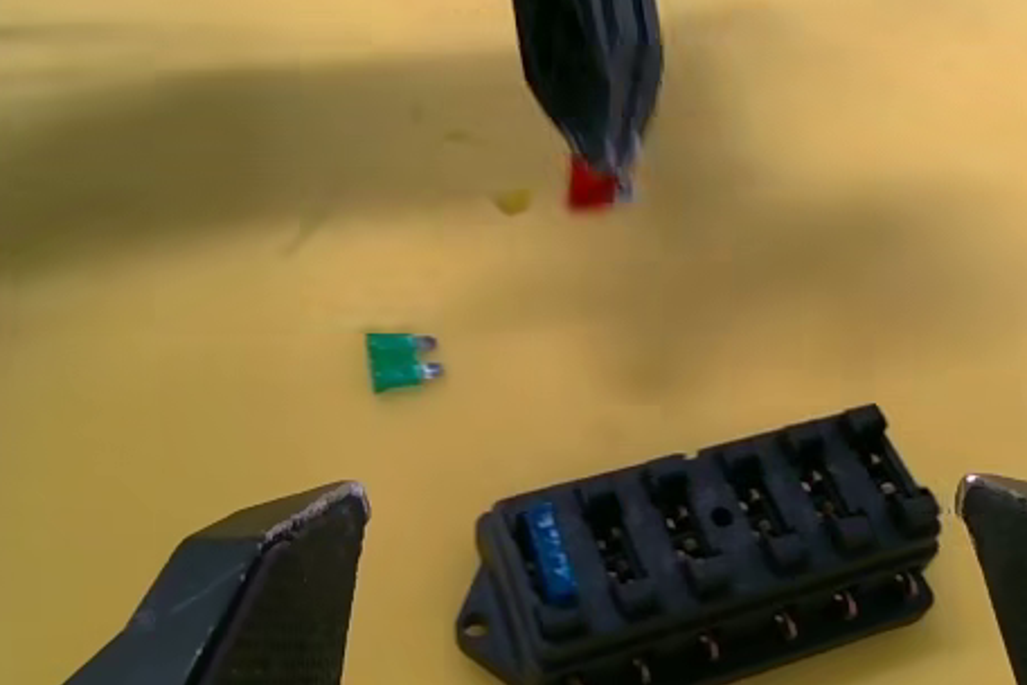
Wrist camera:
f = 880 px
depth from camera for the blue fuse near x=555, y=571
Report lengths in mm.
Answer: 178 millimetres
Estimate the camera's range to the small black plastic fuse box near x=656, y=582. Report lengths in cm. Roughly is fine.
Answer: 18 centimetres
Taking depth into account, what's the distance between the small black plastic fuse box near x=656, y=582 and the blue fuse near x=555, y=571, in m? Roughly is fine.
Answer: 0.02 metres
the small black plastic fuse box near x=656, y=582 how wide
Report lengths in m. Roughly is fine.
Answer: 0.05 metres
